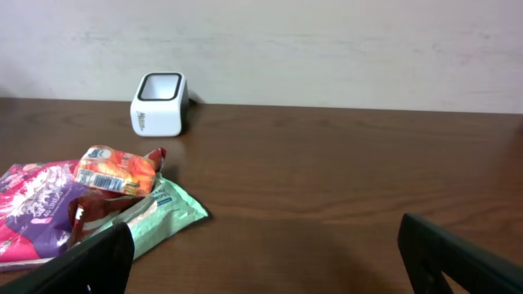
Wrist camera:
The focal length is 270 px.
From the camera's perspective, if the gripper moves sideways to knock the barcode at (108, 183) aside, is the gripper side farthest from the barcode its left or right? Right
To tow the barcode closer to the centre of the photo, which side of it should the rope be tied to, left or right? Right
